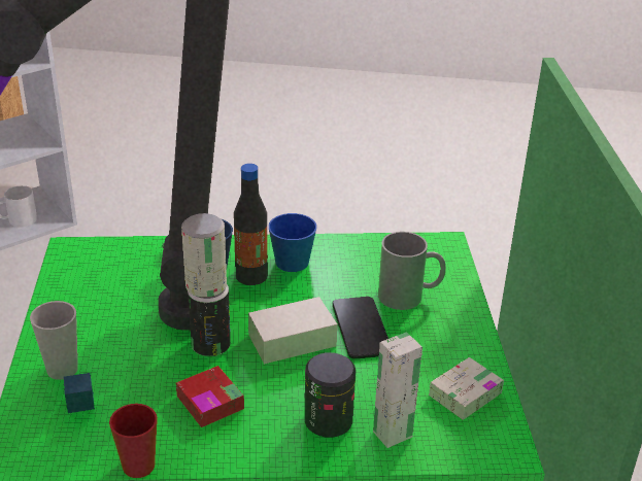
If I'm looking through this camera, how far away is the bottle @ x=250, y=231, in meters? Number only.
1.66

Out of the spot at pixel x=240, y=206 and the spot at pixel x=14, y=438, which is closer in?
spot at pixel x=14, y=438

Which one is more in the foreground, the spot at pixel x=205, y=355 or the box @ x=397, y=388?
box @ x=397, y=388

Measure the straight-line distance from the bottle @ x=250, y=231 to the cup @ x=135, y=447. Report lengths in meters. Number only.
0.49

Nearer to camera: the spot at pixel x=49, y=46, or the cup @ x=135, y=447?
cup @ x=135, y=447

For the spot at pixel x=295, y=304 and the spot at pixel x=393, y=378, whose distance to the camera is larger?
spot at pixel x=295, y=304

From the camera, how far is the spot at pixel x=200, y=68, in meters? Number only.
1.37

